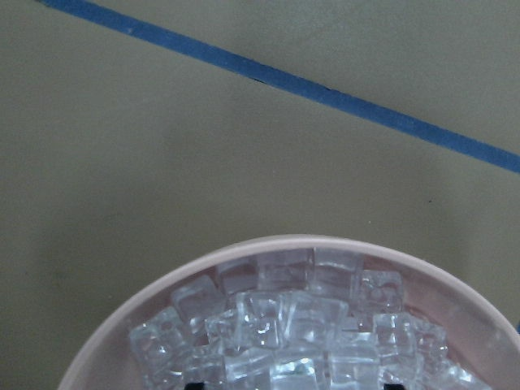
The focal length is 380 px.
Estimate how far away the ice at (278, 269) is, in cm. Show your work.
Actual size ≈ 2.4 cm
Opposite edges: (259, 270), (311, 268)
Apparent size = √((311 - 259)² + (270 - 268)²) = 52 px
Depth = focal length × actual size / apparent size = 380 × 2.4 / 52 = 17.5 cm
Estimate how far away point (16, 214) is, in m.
0.228
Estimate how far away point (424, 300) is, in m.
0.182
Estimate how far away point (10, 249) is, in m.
0.231
